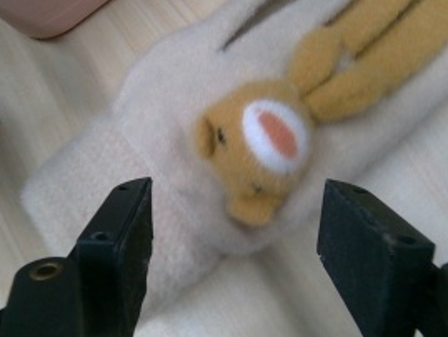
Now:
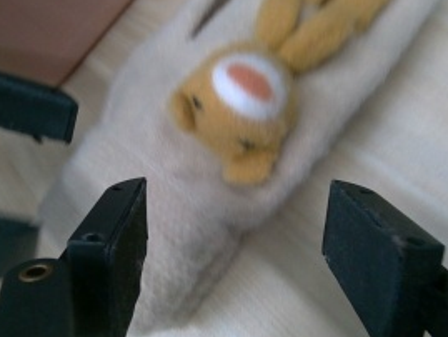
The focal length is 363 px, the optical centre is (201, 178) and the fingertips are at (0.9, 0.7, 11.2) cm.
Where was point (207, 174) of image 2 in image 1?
[211, 199]
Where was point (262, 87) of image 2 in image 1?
[288, 143]
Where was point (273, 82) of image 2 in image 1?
[299, 139]
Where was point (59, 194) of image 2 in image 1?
[52, 177]
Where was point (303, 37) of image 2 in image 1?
[334, 93]
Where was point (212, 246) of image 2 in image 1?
[201, 268]
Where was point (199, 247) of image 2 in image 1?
[189, 268]
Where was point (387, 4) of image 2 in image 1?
[415, 74]
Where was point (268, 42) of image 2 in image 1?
[300, 87]
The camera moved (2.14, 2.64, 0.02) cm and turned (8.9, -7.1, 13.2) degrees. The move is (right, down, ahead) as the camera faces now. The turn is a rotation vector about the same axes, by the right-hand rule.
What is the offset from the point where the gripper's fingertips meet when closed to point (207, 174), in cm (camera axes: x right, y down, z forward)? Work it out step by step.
Match in image 1: (211, 199)
Lens distortion: small
With the camera's turn undone = (211, 199) rotated by (-8.9, 7.1, -13.2) degrees = (268, 248)
Disparity in y = 248 - 174 = 74 px
Pixels from centre = 248 - 178 = 70 px
Depth = (focal length · move down - pixels from centre · move ahead) / disparity = (363 · 2.64 - 70 · 0.02) / 74 = (958.32 - 1.4) / 74 = 956.92 / 74 = 12.9 cm
Right of the camera = (x - centre x) · depth / focal length = (207 - 201) · 12.9 / 363 = 0.2 cm
Down from the camera = (y - centre y) · depth / focal length = (174 - 178) · 12.9 / 363 = -0.1 cm
Offset = (right, down, depth) - fingertips = (0.2, -0.1, 12.9) - (0.9, 0.7, 11.2) = (-0.7, -0.8, 1.7) cm
Is that point where the fingertips would close? no
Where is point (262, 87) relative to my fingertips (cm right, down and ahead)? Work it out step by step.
Match in image 1: (288, 143)
Lens distortion: small
With the camera's turn undone = (288, 143) rotated by (-8.9, 7.1, -13.2) degrees = (332, 174)
Disparity in y = 174 - 87 = 87 px
Pixels from centre = 174 - 178 = -4 px
Depth = (focal length · move down - pixels from centre · move ahead) / disparity = (363 · 2.64 - (-4) · 0.02) / 87 = (958.32 - (-0.08)) / 87 = 958.4 / 87 = 11.0 cm
Right of the camera = (x - centre x) · depth / focal length = (262 - 201) · 11.0 / 363 = 1.8 cm
Down from the camera = (y - centre y) · depth / focal length = (87 - 178) · 11.0 / 363 = -2.8 cm
Offset = (right, down, depth) - fingertips = (1.8, -2.8, 11.0) - (0.9, 0.7, 11.2) = (0.9, -3.5, -0.2) cm
Is that point where the fingertips would close? no
